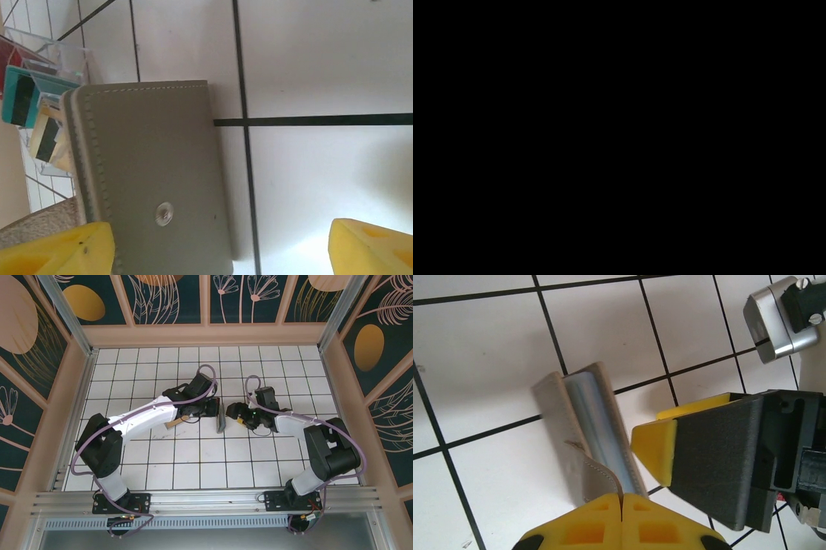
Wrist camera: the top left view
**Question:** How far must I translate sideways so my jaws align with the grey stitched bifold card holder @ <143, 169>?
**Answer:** 31 mm left

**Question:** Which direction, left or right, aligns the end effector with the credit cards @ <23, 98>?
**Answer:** Left

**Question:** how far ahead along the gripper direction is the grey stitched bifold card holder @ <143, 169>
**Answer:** 31 mm

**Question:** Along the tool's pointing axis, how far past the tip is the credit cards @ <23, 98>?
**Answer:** 173 mm

